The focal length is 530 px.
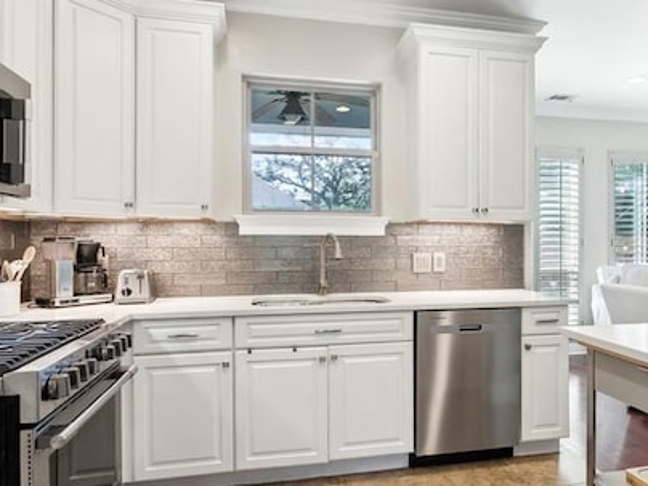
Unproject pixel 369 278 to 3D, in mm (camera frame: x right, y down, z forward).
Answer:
(300, 224, 3332)

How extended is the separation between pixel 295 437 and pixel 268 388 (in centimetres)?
29

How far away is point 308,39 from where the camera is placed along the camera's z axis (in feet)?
10.8

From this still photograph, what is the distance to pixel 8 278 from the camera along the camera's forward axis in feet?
8.43

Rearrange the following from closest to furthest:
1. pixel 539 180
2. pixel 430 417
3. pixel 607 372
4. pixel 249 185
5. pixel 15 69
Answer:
pixel 607 372
pixel 15 69
pixel 430 417
pixel 249 185
pixel 539 180

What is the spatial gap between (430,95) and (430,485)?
2.16 metres

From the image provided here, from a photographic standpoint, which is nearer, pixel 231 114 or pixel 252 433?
pixel 252 433

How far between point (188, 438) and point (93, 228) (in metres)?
1.29

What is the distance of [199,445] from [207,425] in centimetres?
10

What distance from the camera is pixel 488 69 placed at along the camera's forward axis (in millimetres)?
3106

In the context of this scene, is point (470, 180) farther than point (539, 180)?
No

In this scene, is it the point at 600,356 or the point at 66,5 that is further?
the point at 66,5

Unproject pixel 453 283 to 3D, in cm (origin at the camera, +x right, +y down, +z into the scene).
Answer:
(86, 27, 341)

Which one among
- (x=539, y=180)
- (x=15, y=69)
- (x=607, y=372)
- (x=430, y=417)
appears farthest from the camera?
(x=539, y=180)

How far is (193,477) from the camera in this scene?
2742mm

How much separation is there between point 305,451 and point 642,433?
222 cm

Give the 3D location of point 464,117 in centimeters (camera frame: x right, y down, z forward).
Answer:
(85, -75, 309)

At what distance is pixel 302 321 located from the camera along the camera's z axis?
2732mm

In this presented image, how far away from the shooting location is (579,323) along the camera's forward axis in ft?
18.8

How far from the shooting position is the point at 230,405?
8.79 ft

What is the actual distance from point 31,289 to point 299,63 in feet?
6.42

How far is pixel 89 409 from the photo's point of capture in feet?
5.73

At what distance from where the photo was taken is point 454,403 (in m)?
2.82
